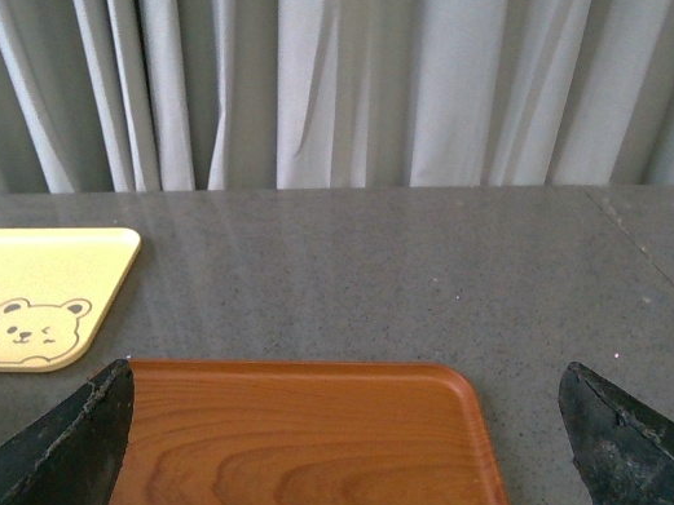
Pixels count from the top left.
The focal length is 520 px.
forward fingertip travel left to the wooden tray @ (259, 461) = 0.164 metres
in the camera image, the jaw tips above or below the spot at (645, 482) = above
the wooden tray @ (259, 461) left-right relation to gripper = left
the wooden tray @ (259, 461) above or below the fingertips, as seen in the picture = below
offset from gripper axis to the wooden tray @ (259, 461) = left: 0.040 metres, down: 0.232 metres
